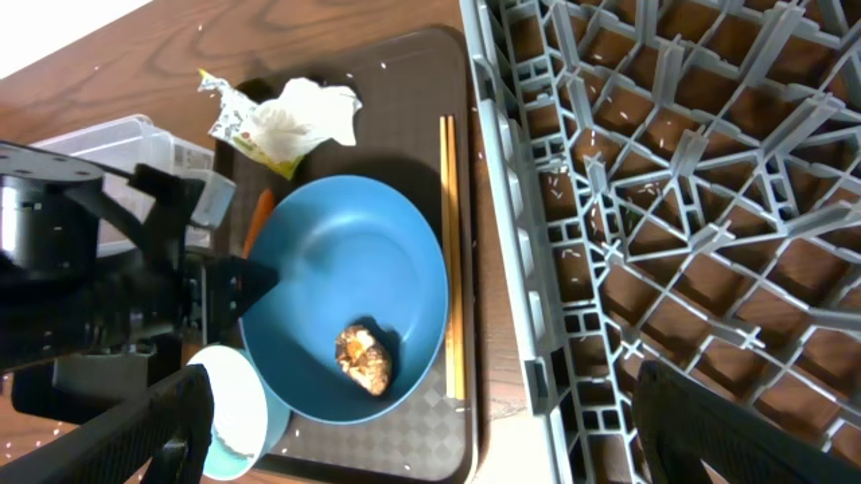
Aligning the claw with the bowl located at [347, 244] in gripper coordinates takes 8 cm left and 10 cm down.
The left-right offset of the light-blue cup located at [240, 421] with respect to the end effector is 19 cm left.
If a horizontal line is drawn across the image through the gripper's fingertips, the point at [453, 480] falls below it.
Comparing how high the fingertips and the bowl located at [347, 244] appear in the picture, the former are lower.
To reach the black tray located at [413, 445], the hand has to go left.
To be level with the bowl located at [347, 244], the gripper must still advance 30 cm.
